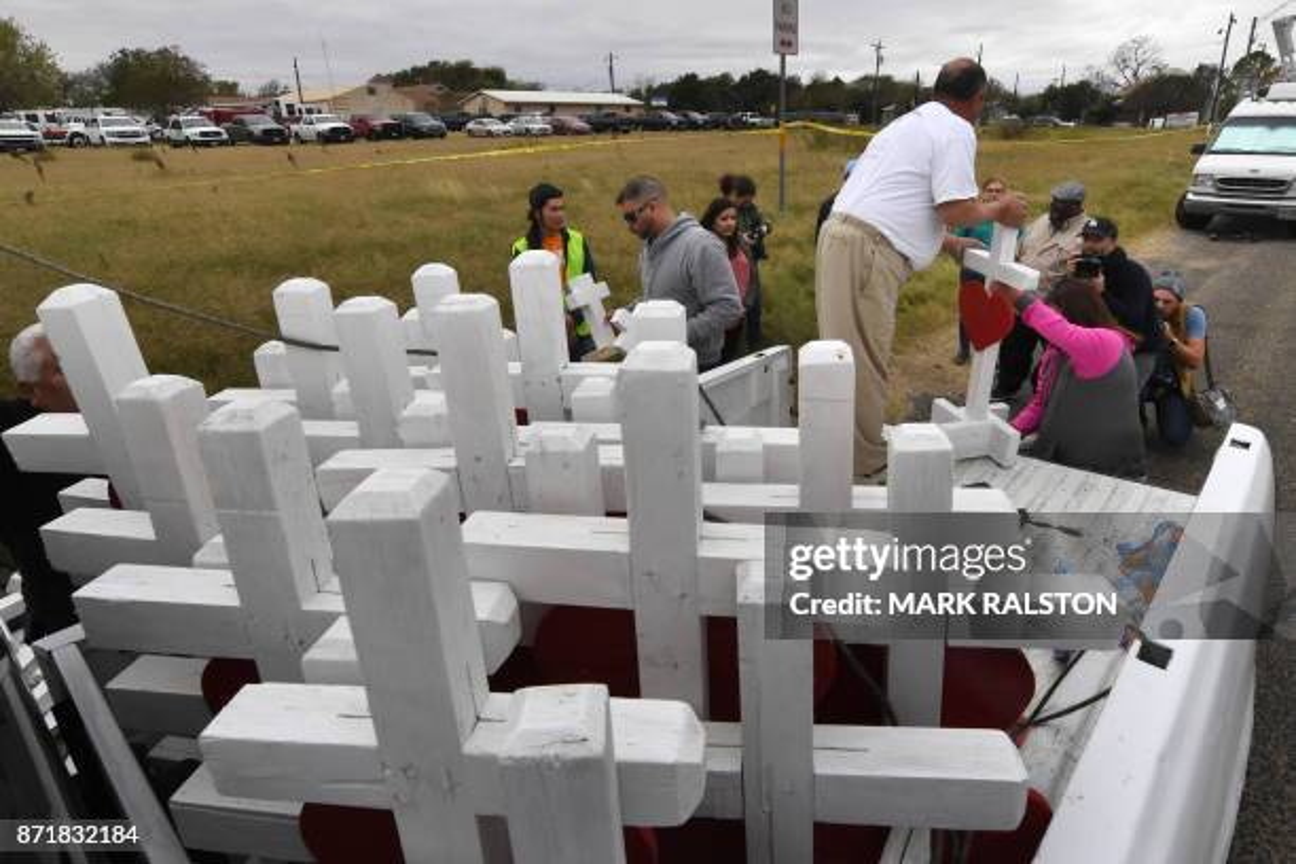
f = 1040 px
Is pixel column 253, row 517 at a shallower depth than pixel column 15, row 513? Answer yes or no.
Yes.
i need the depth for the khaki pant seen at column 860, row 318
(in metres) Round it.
4.5 m from the camera.
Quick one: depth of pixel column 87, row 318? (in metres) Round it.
Maybe 2.4 m.
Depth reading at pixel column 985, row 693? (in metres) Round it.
The camera is 2.3 m from pixel column 985, row 693.
